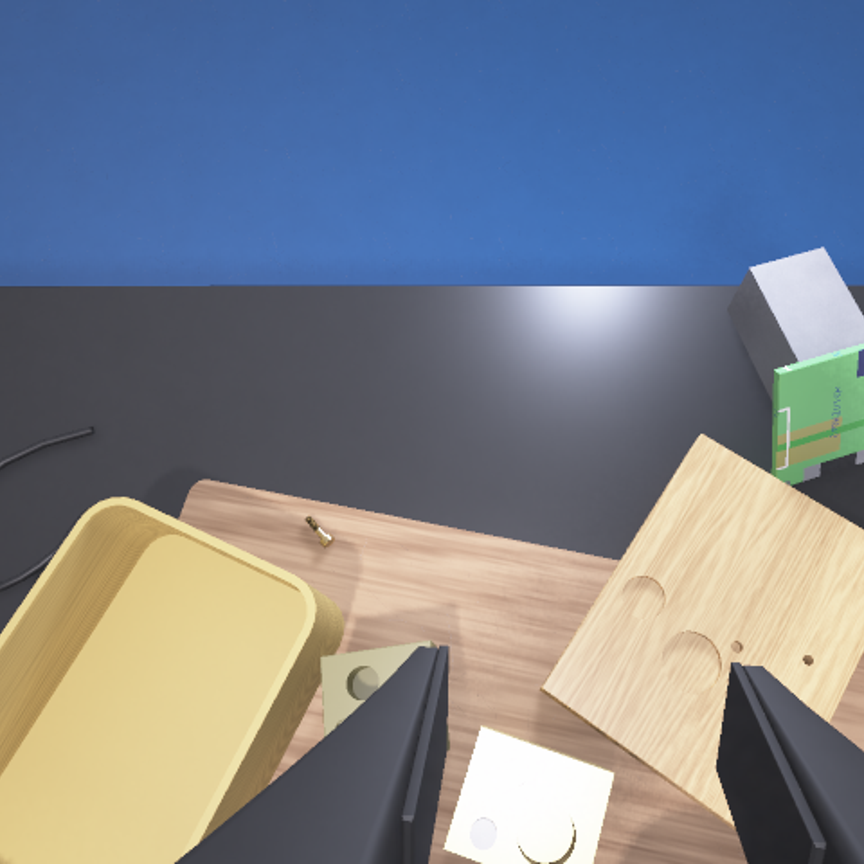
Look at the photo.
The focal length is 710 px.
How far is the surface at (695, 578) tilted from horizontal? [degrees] 0
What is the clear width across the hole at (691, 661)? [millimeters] 36
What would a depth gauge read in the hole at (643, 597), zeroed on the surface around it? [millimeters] 4
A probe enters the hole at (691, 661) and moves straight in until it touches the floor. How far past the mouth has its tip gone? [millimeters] 5
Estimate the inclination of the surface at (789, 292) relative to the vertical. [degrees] 90
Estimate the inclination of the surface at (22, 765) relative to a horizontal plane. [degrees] 1
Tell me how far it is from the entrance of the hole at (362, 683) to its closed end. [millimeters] 19
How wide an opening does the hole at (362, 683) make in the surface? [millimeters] 19
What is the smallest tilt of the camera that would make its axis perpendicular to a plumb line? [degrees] 68
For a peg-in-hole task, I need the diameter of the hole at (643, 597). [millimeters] 27
